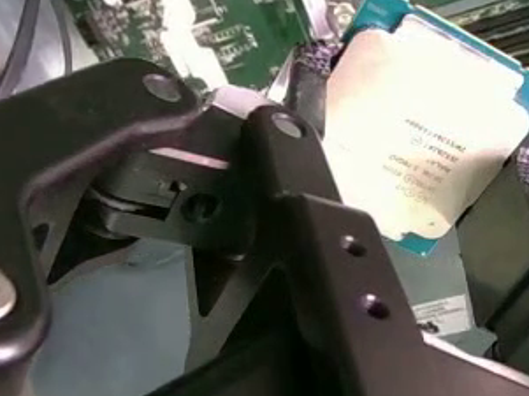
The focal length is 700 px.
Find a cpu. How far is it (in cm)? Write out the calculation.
Location: (427, 131)
Edge pixels: (328, 76), (495, 174)
Size in pixels = sqrt((495 - 328)^2 + (174 - 76)^2) = 194 px
Real size: about 4.3 cm
Distance from the camera = focal length * real size / size in pixels = 700 * 4.3 / 194 = 15.5 cm
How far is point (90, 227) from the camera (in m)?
0.10
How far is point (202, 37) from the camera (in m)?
0.29
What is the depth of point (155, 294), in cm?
29.2
